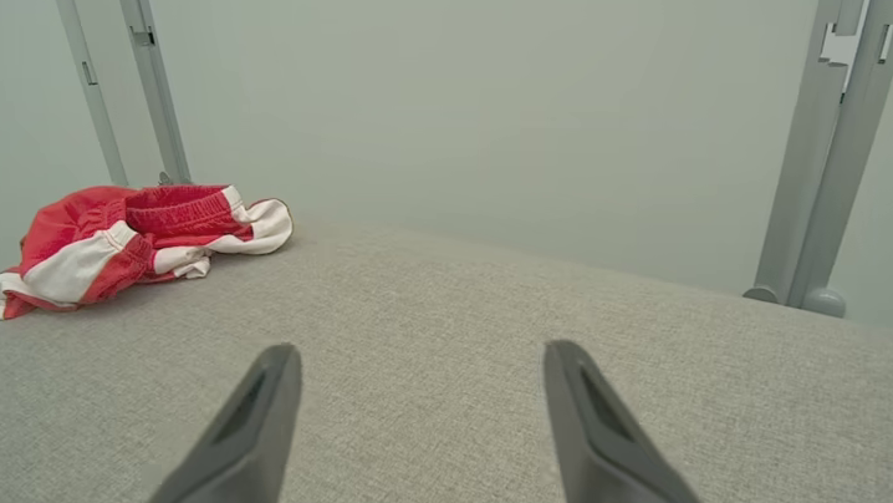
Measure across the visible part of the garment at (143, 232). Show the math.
True span ≈ 19.1 cm
Edges: (20, 263), (276, 200)
Span in the image = √((276 − 20)² + (263 − 200)²) = 264 px
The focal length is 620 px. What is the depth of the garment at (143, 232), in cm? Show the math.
Distance from the camera = focal length × true span ÷ span in the image = 620 × 19.1 ÷ 264 = 44.9 cm
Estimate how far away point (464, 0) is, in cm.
72.3
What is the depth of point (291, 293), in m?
0.431
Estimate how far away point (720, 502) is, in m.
0.242
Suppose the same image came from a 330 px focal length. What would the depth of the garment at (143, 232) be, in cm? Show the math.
Distance from the camera = focal length × true span ÷ span in the image = 330 × 19.1 ÷ 264 = 23.9 cm
